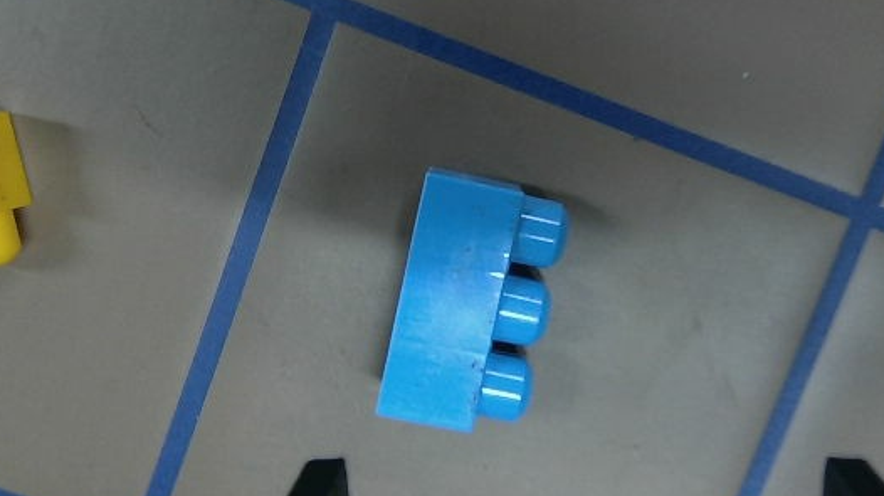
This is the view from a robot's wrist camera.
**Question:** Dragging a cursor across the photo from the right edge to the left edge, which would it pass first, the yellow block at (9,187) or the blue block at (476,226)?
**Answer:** the blue block

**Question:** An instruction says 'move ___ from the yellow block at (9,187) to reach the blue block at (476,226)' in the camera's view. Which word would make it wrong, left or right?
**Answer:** left

